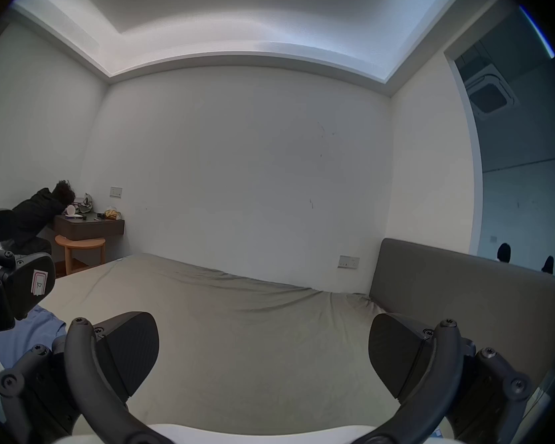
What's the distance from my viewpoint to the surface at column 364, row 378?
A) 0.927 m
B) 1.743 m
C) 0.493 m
C)
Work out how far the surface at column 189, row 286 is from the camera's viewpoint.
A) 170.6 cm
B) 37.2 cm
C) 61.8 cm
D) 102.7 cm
D)
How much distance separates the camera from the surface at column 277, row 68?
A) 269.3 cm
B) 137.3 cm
B)
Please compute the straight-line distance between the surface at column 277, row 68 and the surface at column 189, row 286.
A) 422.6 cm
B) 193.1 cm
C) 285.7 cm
B)
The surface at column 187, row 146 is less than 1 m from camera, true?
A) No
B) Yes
A)
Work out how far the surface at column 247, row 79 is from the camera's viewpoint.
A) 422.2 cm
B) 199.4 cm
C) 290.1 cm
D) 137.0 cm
D)
